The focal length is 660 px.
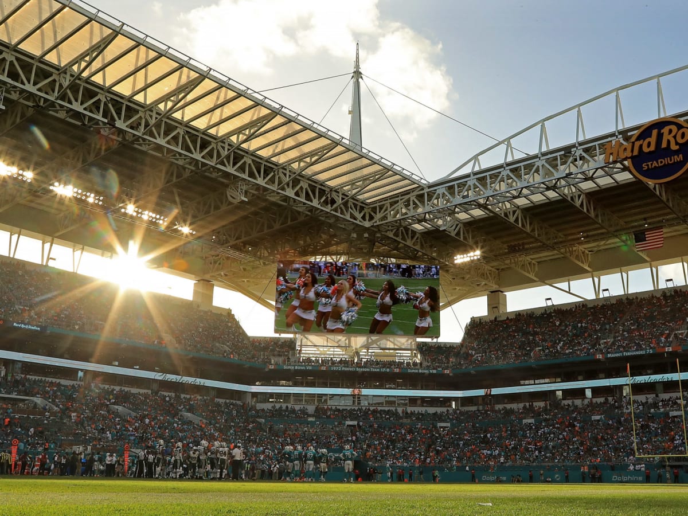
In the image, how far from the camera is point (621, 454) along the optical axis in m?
41.8

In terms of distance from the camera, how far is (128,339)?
48.9 metres

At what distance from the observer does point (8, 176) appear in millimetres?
37188

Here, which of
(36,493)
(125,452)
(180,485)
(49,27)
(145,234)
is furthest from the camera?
(145,234)

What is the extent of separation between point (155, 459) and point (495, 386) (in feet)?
108

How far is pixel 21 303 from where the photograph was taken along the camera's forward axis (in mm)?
44844

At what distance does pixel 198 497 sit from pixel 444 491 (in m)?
9.40

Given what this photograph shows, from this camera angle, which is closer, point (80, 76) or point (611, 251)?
point (80, 76)

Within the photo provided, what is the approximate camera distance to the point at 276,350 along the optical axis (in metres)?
60.7

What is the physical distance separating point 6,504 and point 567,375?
162 feet

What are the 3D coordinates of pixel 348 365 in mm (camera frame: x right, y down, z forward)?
(422, 9317, 57062)

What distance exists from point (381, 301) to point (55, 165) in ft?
80.4

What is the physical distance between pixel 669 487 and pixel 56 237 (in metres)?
41.6

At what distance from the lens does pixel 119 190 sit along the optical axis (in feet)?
133

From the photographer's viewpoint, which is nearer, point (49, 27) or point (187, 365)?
point (49, 27)

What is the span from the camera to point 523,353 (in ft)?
180

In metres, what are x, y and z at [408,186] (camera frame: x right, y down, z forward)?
(3.91, -4.36, 39.91)

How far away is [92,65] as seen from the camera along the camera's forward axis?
28750 millimetres

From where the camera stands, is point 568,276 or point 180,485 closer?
point 180,485

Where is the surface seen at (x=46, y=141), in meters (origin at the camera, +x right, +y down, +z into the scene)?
(-15.88, -6.19, 35.09)

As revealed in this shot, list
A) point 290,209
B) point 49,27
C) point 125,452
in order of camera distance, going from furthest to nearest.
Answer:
point 290,209, point 125,452, point 49,27

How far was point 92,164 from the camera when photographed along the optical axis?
37750 millimetres

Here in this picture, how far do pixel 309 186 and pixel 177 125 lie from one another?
9.71 meters
